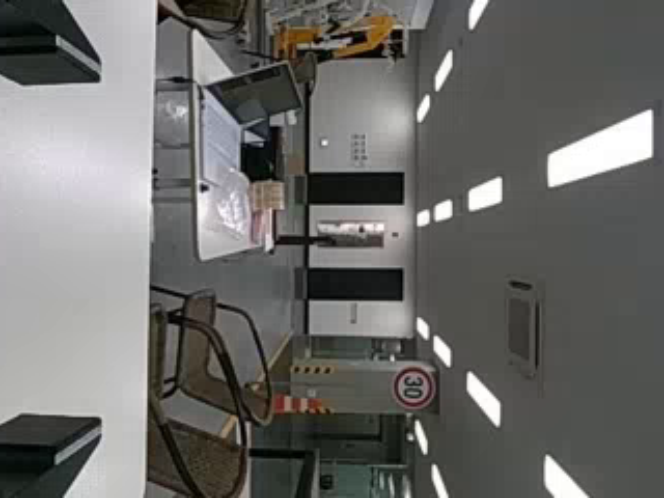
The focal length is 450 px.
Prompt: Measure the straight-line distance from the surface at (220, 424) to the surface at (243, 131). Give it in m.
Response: Around 3.52 m

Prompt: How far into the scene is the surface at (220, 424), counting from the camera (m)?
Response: Around 4.28 m

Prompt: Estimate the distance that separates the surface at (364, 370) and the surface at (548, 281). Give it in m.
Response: Around 4.88 m

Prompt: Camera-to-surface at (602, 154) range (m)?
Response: Around 2.86 m

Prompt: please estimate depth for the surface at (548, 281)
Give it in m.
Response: Around 3.68 m

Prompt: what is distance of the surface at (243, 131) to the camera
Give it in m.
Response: Around 1.55 m

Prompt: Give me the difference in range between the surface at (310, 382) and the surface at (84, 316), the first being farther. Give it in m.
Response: Around 7.52 m

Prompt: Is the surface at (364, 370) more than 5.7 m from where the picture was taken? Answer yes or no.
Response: Yes

